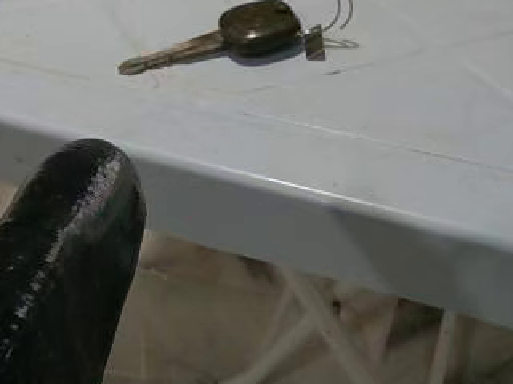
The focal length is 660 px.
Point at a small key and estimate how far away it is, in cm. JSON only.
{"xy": [254, 29], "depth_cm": 26.9}
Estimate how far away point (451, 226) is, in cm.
20.1
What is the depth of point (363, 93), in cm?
25.2
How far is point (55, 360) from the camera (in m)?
0.067
